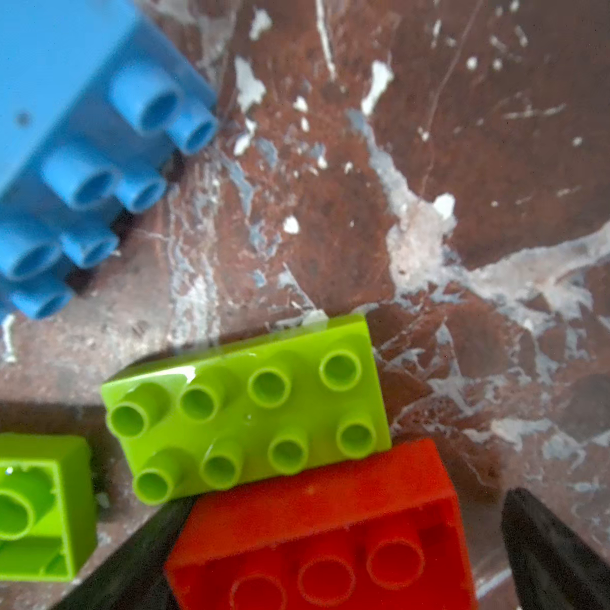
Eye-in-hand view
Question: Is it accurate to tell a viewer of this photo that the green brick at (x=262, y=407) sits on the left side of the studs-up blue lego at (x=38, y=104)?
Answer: no

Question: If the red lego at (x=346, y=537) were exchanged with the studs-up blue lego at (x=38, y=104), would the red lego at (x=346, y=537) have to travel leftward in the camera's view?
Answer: yes

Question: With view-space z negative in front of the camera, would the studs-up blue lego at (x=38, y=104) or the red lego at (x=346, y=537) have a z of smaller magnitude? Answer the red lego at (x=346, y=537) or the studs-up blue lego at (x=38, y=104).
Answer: the studs-up blue lego

